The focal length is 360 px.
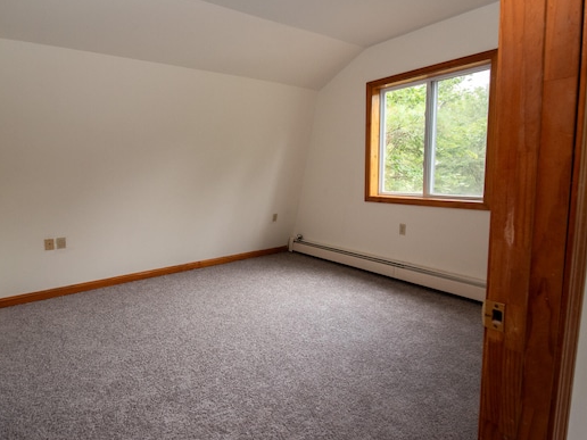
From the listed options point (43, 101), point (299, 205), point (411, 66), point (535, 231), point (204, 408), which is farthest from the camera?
point (299, 205)

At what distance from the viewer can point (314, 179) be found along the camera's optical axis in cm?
456

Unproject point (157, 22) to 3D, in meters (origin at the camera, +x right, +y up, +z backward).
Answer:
(-0.99, 1.43, -2.51)

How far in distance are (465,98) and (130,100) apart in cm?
291

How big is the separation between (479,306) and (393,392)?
1.52 m

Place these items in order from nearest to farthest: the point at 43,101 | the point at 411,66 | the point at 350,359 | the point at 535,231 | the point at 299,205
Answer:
the point at 535,231 → the point at 350,359 → the point at 43,101 → the point at 411,66 → the point at 299,205

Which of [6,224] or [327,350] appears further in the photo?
[6,224]

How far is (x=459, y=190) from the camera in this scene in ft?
10.9

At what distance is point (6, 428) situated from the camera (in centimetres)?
154

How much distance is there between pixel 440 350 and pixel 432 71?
2352mm

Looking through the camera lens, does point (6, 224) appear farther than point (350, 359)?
Yes

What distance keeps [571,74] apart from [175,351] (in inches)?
89.7

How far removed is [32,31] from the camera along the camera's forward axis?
7.56 feet

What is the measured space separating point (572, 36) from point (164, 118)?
3.21m

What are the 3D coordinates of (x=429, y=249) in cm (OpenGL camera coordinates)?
(127, -27, -344)

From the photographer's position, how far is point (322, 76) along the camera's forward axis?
13.0 feet

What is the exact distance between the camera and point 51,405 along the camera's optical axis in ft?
5.55

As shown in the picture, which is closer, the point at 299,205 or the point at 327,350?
the point at 327,350

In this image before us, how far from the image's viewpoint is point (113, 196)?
3.23 meters

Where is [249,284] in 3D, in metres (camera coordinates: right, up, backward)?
(-0.44, -0.64, -3.54)

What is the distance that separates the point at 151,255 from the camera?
3701 mm

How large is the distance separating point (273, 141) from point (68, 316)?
2668 millimetres

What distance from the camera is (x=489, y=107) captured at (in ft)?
9.52
